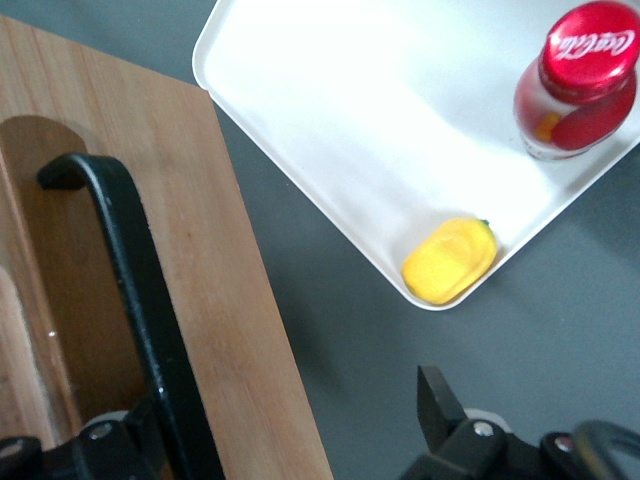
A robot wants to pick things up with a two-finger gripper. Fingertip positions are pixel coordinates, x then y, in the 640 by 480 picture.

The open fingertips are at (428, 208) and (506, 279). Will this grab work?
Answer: Yes

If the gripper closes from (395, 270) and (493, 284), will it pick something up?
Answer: Yes

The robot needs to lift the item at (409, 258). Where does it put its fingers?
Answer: [[397, 257], [504, 235]]

